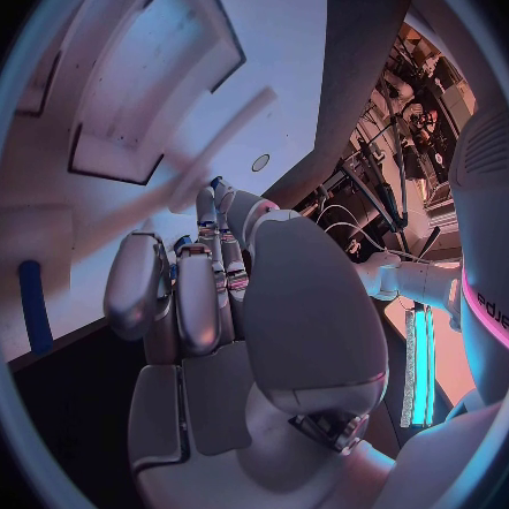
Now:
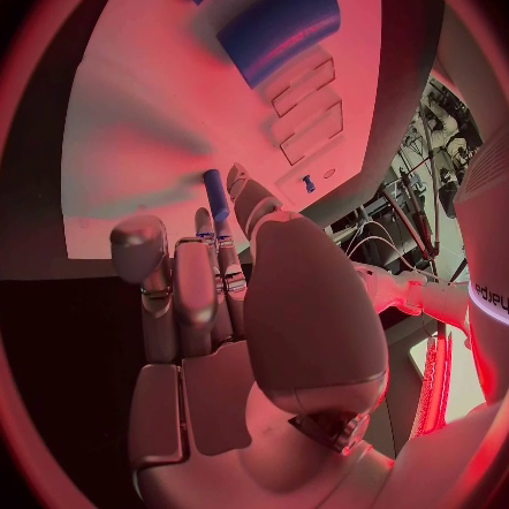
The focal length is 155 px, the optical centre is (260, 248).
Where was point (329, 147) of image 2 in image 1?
[247, 118]
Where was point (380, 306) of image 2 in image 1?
hidden
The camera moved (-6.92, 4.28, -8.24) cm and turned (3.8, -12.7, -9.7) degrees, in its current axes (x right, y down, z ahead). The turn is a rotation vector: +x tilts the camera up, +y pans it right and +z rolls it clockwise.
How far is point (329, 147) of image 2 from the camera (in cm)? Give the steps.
In image 1: (247, 118)
Lens distortion: too large to triangulate
Depth by eye ≈ 17.9 cm
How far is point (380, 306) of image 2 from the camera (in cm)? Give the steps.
In image 1: hidden, so can't triangulate
Depth by eye ≈ 35.5 cm
